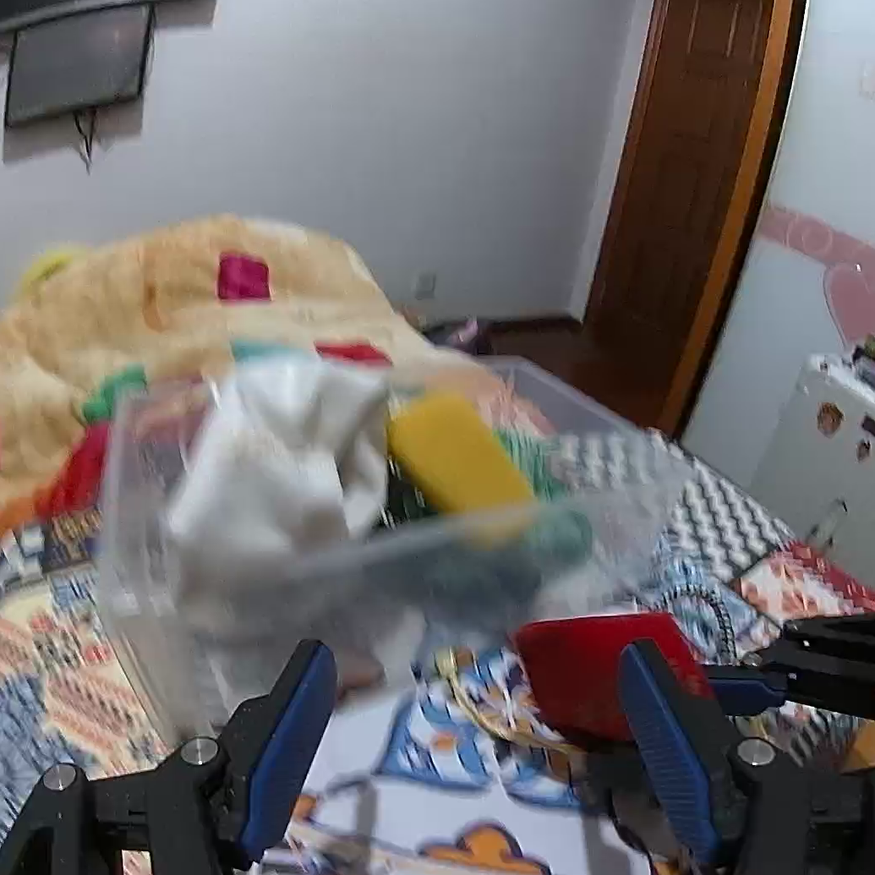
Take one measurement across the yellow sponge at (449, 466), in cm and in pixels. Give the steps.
Physical size: about 3.8 cm
Edge pixels: (419, 489), (494, 432)
Size in pixels = sqrt((494 - 419)^2 + (489 - 432)^2) = 94 px
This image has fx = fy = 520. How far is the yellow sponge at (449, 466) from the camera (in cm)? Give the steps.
Depth = focal length * physical size / size in pixels = 520 * 3.8 / 94 = 21.0 cm
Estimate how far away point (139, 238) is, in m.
0.588
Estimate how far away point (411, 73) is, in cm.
121.8
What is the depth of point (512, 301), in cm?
215.3
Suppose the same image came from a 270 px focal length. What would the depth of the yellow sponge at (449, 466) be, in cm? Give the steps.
Depth = focal length * physical size / size in pixels = 270 * 3.8 / 94 = 10.9 cm
